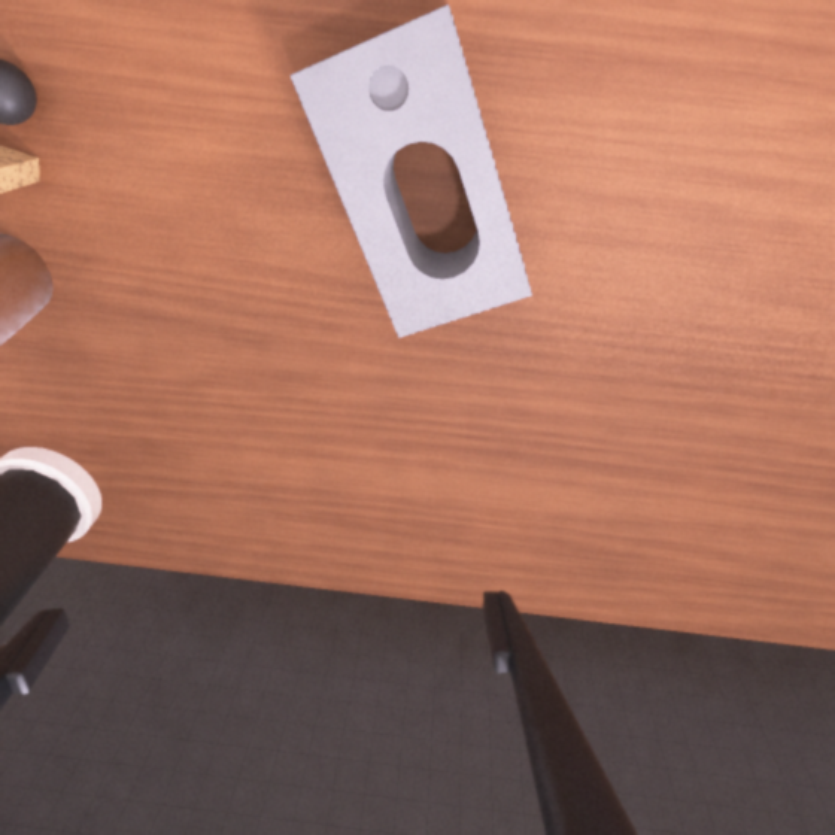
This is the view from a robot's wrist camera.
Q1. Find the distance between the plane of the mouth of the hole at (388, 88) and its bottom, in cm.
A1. 0.5

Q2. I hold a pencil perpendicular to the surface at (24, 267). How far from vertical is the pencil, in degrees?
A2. 83

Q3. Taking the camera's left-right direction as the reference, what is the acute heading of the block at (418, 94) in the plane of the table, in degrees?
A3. 70

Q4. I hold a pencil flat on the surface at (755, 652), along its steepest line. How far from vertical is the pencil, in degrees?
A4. 0

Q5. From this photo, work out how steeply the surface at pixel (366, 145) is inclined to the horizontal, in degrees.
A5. 0

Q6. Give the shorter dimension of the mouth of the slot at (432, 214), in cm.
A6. 4.2

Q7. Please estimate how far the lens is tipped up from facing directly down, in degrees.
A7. 31

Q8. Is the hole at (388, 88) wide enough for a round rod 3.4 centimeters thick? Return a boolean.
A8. false

